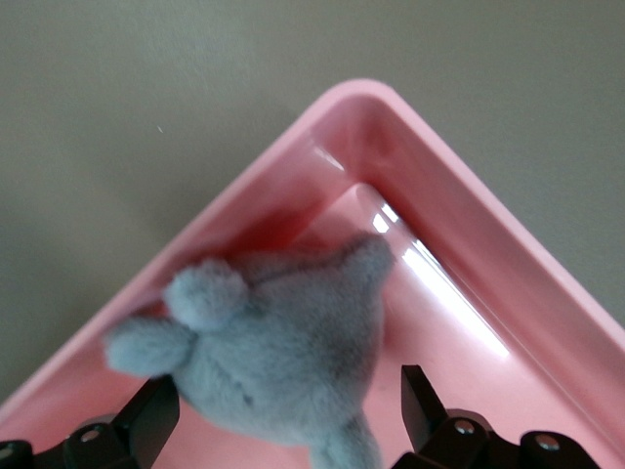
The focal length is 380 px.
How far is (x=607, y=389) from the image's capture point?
13.5 centimetres

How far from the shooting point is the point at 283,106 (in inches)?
8.18

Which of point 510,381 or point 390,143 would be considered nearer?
point 390,143

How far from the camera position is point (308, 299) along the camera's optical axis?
136 mm

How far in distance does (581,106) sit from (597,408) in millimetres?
142

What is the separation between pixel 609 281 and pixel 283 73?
7.80 inches

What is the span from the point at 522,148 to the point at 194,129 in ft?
0.579

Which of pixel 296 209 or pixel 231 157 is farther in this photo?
pixel 231 157

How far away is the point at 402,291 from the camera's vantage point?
19.6 centimetres

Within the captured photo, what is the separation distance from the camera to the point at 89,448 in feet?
0.320

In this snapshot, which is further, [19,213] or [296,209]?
[19,213]

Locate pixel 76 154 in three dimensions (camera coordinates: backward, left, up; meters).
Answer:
(-0.226, 0.144, 0.049)

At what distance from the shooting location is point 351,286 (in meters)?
0.147

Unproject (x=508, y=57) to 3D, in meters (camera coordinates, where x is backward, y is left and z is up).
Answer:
(-0.191, -0.099, 0.091)

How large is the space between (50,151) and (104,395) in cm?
14.8

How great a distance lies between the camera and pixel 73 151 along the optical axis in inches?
8.92

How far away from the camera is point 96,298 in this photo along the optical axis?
224 millimetres
